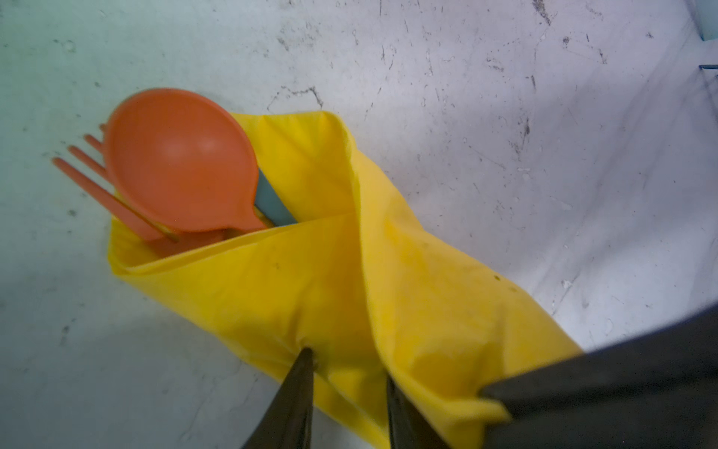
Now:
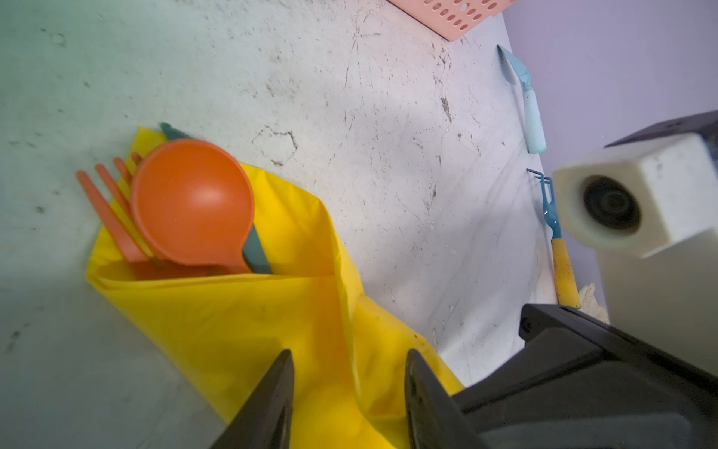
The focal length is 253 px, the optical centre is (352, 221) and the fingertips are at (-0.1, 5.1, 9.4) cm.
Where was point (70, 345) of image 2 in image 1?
[112, 333]
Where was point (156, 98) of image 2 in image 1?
[161, 82]
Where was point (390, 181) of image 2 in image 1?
[456, 124]
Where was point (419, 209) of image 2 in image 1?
[503, 155]
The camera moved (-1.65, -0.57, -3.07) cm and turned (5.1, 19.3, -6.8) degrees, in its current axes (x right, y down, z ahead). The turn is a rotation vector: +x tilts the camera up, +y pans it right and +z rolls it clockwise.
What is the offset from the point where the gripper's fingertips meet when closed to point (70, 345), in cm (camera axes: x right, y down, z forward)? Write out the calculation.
In image 1: (112, 333)
Lens distortion: small
Without the rotation = (112, 333) rotated by (-5.1, -19.3, 6.8) degrees = (-196, 386)
Disparity in x = -196 − 70 = -266 px
Pixels from centre = -196 − 352 = -548 px
Depth = (focal length × move right − pixels from centre × move ahead) / disparity = (253 × (-1.65) − (-548) × (-3.07)) / (-266) = (-417.45 − 1682.36) / (-266) = -2099.81 / (-266) = 7.9 cm
Right of the camera ≈ -8.8 cm
Down from the camera ≈ 3.7 cm
Offset = (right, down, depth) − fingertips = (-8.8, 3.7, 7.9) − (-0.1, 5.1, 9.4) = (-8.7, -1.4, -1.5) cm
Would closing now pinch that exact spot? no
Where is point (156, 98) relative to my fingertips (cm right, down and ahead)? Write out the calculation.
In image 1: (161, 82)
Lens distortion: small
Without the rotation = (161, 82) rotated by (-5.1, -19.3, 6.8) degrees = (21, 28)
Disparity in x = 21 − 156 = -135 px
Pixels from centre = 21 − 352 = -331 px
Depth = (focal length × move right − pixels from centre × move ahead) / disparity = (253 × (-1.65) − (-331) × (-3.07)) / (-135) = (-417.45 − 1016.17) / (-135) = -1433.62 / (-135) = 10.6 cm
Right of the camera ≈ -8.2 cm
Down from the camera ≈ -4.9 cm
Offset = (right, down, depth) − fingertips = (-8.2, -4.9, 10.6) − (-0.1, 5.1, 9.4) = (-8.1, -10.0, 1.2) cm
Would closing now pinch that exact spot? no
